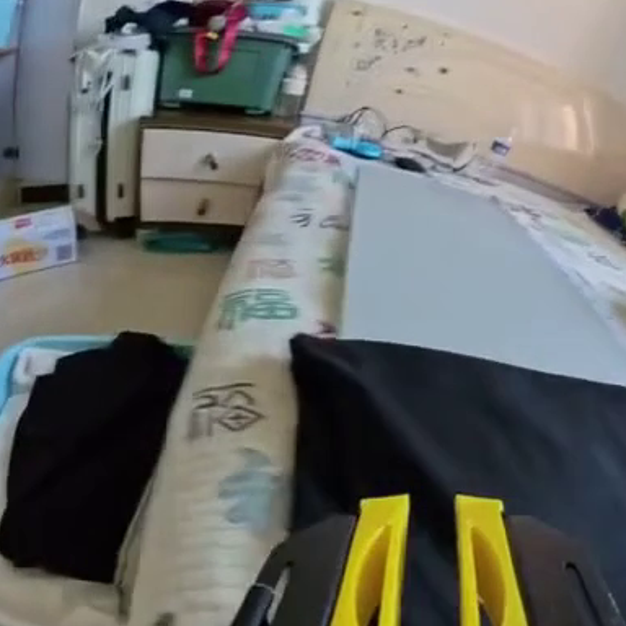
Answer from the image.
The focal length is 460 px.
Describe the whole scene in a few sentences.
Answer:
A bed with a pale cover printed with Chinese characters has a flat grey board on it, and a black cloth lies at the near end of the board. To the left is a light blue container with more black fabric in it. Further back are a bedside cabinet with a green bin on top, a white suitcase and a cardboard box on the floor.
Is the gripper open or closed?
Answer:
It is open.
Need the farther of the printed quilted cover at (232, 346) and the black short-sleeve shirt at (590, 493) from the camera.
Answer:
printed quilted cover
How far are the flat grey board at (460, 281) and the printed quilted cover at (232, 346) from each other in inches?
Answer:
13.4
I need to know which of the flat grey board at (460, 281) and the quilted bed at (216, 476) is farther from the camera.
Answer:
flat grey board
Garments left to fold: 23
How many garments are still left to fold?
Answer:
23 garments
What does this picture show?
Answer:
It shows a gripper with yellow fingers above a black cloth on a bed in a cluttered bedroom.
